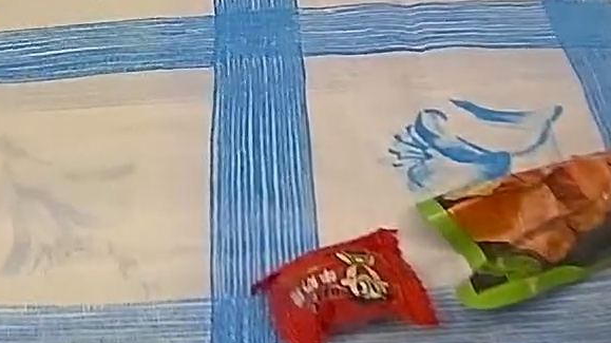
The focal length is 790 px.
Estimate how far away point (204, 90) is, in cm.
24.0
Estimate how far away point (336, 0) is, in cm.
26.4
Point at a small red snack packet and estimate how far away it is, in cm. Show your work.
Position in the image: (352, 283)
Endpoints: (272, 320), (416, 274)
Size in the image = √((416 - 272)² + (320 - 274)²) = 151 px
Real size ≈ 3.7 cm
Distance = focal length × real size / size in the image = 790 × 3.7 / 151 = 19.4 cm
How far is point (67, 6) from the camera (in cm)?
27.0
